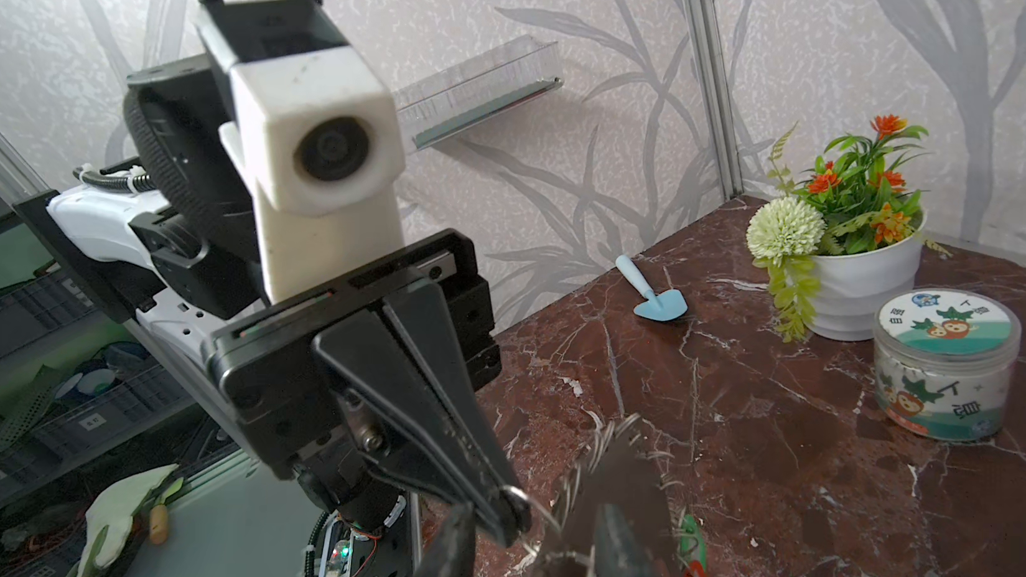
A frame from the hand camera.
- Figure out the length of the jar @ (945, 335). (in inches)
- 4.5 in
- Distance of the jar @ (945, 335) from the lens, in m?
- 0.324 m
